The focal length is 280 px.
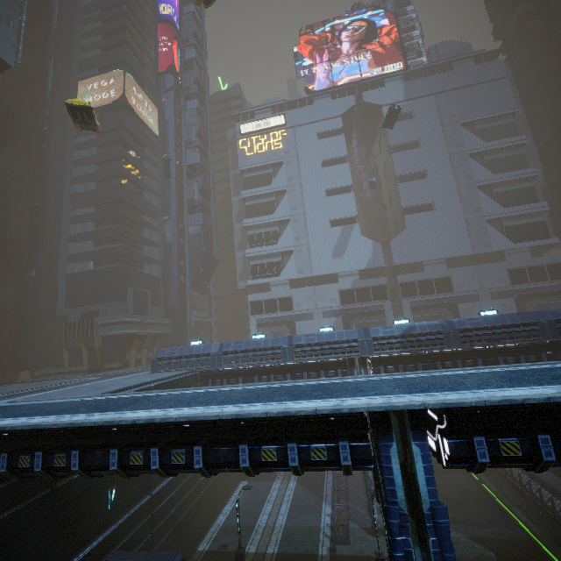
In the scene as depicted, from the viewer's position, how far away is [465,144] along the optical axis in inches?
1890

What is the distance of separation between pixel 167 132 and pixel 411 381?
57.4m

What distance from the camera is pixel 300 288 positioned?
49.0m

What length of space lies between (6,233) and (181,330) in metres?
24.6

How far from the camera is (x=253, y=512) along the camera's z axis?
2347 cm

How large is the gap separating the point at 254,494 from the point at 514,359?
24589 mm

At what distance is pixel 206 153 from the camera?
5550cm

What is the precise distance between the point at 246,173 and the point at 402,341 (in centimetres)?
4655

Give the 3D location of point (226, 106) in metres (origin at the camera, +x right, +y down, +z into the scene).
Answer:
(-14.79, -47.73, 76.94)

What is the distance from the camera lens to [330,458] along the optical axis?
723 centimetres

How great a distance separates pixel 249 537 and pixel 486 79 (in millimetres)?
72458

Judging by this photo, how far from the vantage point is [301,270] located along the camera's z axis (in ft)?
163

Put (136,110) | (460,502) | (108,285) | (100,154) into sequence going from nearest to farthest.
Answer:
(460,502) < (108,285) < (100,154) < (136,110)

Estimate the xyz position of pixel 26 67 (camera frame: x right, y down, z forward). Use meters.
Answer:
(-38.45, -32.34, 42.50)

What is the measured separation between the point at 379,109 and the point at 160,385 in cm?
5929

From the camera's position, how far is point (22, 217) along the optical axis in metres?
36.8

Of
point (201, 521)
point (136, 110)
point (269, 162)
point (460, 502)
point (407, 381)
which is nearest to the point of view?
point (407, 381)

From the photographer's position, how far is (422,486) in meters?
6.70

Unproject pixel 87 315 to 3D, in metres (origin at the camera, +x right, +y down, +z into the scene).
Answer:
(-25.19, 4.51, 36.56)

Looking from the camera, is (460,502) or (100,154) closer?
(460,502)

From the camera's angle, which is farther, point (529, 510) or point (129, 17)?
point (129, 17)

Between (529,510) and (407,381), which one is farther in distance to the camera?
(529,510)

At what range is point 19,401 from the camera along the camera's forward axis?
1405cm
